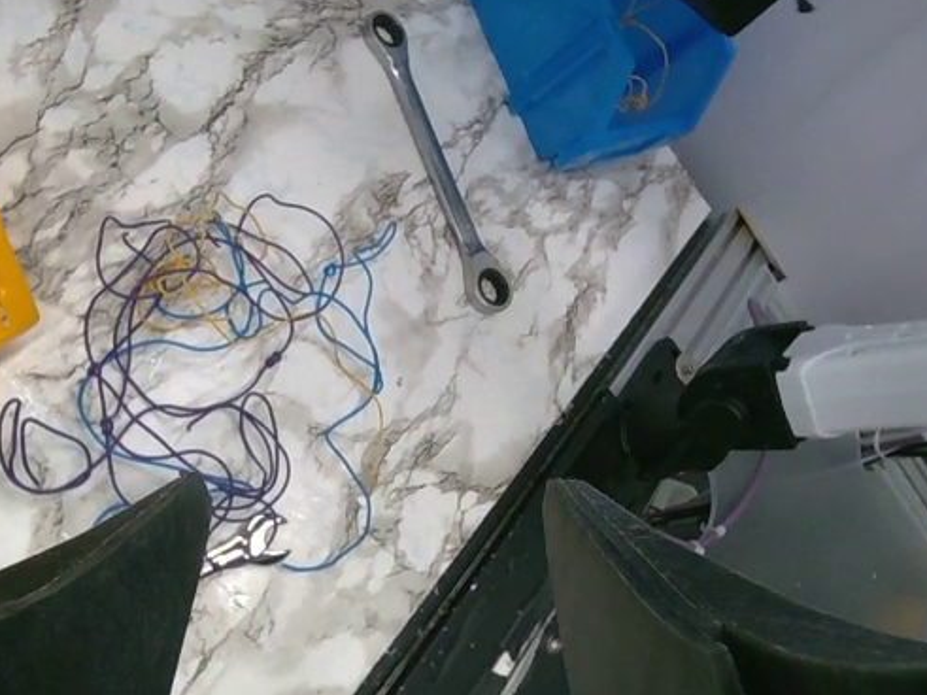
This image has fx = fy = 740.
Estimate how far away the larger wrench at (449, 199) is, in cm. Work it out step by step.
Actual size ~ 23.3 cm
Edges: (372, 14), (496, 310)
Size in the image = sqrt((496 - 372)**2 + (310 - 14)**2) = 321 px
Distance = focal length * actual size / size in the image = 740 * 23.3 / 321 = 53.7 cm
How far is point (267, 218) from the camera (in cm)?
45.6
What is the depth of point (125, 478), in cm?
37.9
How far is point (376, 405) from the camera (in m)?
0.471
